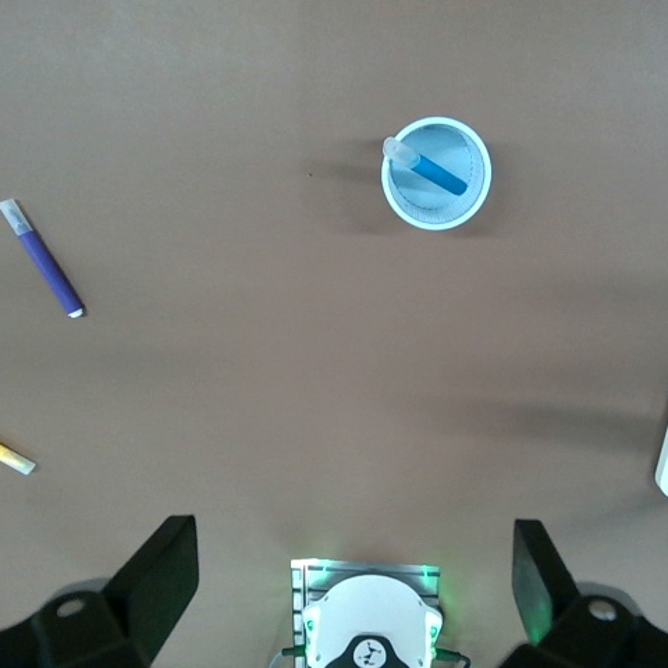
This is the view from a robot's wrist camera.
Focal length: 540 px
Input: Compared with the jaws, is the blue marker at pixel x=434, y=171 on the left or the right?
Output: Right
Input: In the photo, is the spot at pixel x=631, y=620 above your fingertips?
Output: No
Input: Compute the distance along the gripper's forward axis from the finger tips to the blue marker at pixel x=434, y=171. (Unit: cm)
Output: About 32.7 cm
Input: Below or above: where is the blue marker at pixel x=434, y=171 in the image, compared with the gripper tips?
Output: Above
